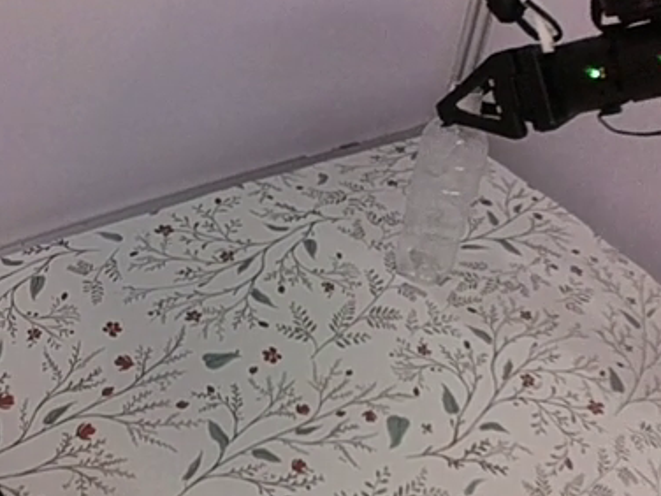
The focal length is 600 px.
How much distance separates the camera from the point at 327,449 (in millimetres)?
451

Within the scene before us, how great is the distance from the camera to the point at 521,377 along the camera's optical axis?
1.785 ft

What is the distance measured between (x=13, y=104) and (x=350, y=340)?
38.2 cm

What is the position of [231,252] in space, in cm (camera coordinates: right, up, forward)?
(-10.1, -0.5, 60.7)

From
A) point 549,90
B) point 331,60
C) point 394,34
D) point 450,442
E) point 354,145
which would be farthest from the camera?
point 354,145

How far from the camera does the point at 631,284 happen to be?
0.693 metres

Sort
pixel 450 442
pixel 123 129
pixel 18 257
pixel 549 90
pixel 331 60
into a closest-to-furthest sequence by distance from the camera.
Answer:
pixel 549 90 → pixel 450 442 → pixel 18 257 → pixel 123 129 → pixel 331 60

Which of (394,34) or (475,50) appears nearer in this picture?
(394,34)

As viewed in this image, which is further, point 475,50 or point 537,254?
point 475,50

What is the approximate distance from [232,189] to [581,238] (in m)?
0.454

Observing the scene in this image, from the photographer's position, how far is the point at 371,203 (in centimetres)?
71.7

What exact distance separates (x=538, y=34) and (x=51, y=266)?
0.489m

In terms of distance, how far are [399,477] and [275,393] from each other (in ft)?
0.406

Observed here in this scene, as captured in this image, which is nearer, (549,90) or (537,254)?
(549,90)

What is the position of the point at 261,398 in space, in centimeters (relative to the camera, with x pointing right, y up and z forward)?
(-5.5, -12.3, 47.6)

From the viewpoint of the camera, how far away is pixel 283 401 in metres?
0.479

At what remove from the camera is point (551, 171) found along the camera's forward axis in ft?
2.839

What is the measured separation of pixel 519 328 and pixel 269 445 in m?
0.294

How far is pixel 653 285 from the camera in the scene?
70.0 cm

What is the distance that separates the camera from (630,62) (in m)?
0.385

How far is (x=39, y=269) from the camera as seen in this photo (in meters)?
0.536

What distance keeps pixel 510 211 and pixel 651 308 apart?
22.2 cm

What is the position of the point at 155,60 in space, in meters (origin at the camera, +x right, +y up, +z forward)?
(-0.173, 0.189, 0.563)
